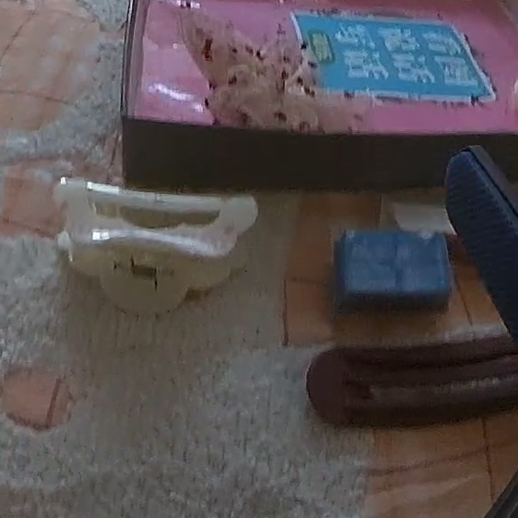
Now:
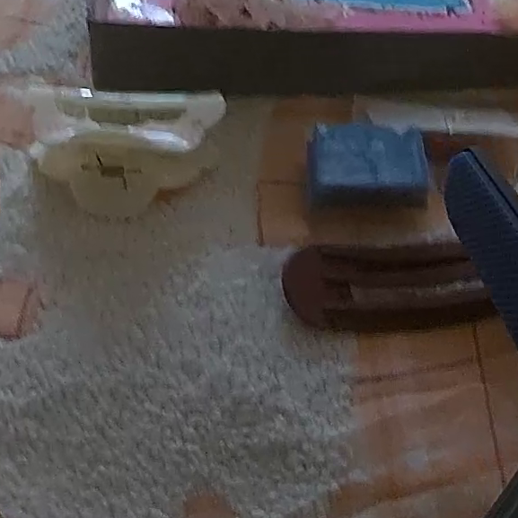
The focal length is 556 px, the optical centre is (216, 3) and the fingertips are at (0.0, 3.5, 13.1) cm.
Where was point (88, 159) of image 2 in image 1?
[120, 259]
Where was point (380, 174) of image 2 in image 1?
[404, 281]
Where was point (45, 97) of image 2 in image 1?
[77, 193]
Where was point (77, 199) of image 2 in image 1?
[107, 294]
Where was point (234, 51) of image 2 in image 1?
[266, 148]
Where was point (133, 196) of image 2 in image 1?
[163, 295]
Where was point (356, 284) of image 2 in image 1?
[376, 384]
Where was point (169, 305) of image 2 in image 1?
[196, 403]
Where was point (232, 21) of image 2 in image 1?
[266, 121]
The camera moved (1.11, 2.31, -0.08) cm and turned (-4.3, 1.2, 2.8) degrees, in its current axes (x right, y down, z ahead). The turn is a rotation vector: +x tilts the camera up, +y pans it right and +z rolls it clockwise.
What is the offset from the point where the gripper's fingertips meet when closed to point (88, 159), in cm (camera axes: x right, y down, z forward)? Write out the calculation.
Same point in image 1: (120, 259)
Lens distortion: too large to triangulate
Estimated depth: about 17.7 cm
Right of the camera: about -4.3 cm
Down from the camera: about 5.2 cm
Offset = (right, down, depth) - fingertips = (-4.3, 5.2, 17.7) - (0.0, 3.5, 13.1) = (-4.3, 1.7, 4.6) cm
If I closed now, would that point be between the fingertips? no
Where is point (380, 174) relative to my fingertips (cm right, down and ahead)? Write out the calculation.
Same point in image 1: (404, 281)
Lens distortion: too large to triangulate
Estimated depth: about 17.9 cm
Right of the camera: about 5.6 cm
Down from the camera: about 5.9 cm
Offset = (right, down, depth) - fingertips = (5.6, 5.9, 17.9) - (0.0, 3.5, 13.1) = (5.6, 2.4, 4.8) cm
If I closed now, would that point be between the fingertips? no
